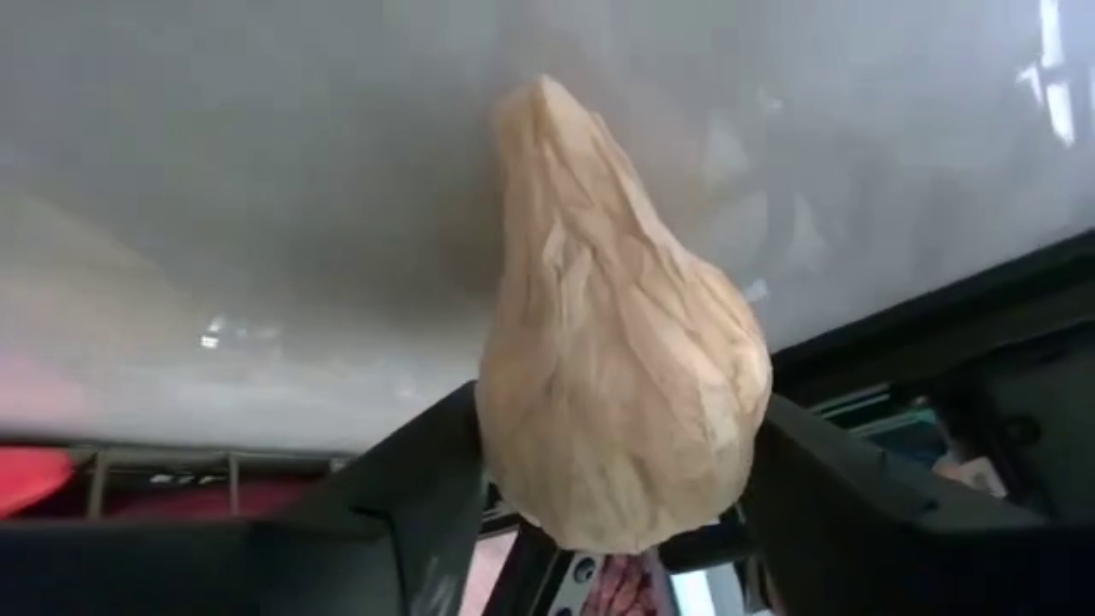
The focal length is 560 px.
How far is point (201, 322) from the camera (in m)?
0.10
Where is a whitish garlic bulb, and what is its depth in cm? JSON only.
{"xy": [618, 377], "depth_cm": 7.5}
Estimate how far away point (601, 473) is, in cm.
7.7
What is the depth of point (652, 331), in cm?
7.5
